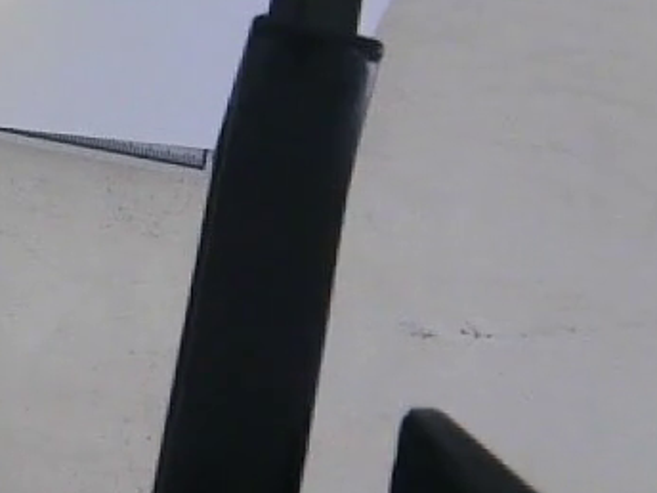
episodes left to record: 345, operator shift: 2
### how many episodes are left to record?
there are 345 episodes left to record.

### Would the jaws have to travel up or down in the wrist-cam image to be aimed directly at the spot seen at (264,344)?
up

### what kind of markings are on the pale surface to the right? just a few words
a few small dark smudges

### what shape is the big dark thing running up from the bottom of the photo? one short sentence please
it's a long, straight bar shape that leans a little to the right.

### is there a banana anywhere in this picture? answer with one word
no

